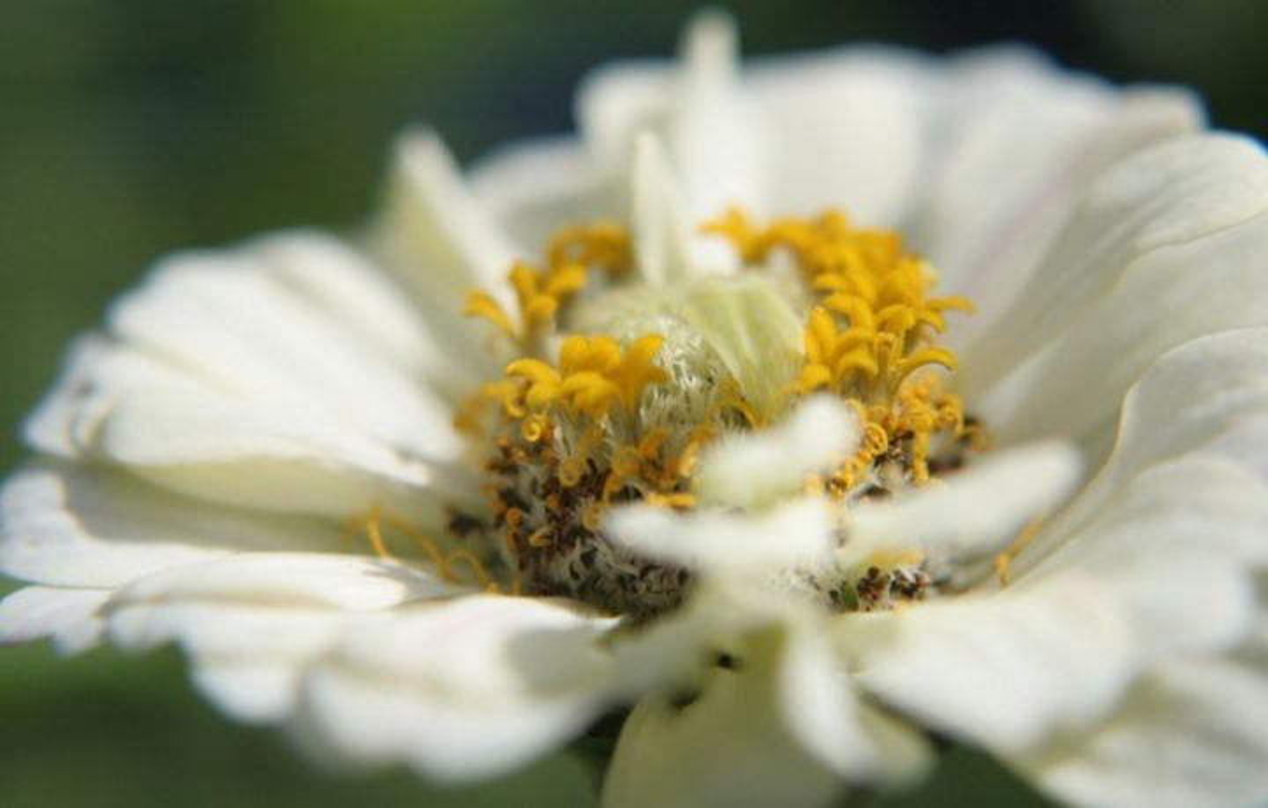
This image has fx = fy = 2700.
Query: Depth estimate for the flower disc florets, please. Report lengths in m. Use a full sentence.
Result: Relative to the camera, the flower disc florets sit at a depth of 0.120 m.
Query: Compared to 0.028 m, is the white petal located at <258, 382> wider?
Result: no
Query: Planning a pinch grasp on the flower disc florets: how wide is it in m? Use a full sentence.
Result: The real width of the flower disc florets is roughly 0.023 m.
Query: What's the camera's distance to the white petal located at <258, 382> in m? Use a full sentence.
Result: As far as I can tell, the white petal located at <258, 382> is 0.134 m from the camera.
